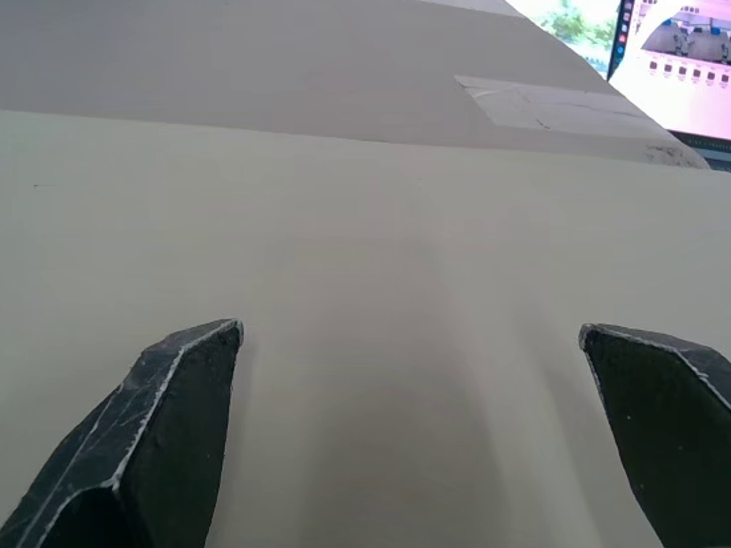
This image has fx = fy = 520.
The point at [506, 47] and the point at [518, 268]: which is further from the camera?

point at [506, 47]

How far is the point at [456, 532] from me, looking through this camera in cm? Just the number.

9.1

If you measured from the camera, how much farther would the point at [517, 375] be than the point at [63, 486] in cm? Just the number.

6.5

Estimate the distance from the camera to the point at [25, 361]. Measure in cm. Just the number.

9.7

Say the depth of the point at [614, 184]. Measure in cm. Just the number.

21.0

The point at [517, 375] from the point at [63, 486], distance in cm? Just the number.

9.5

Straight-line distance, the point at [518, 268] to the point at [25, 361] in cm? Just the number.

12.2

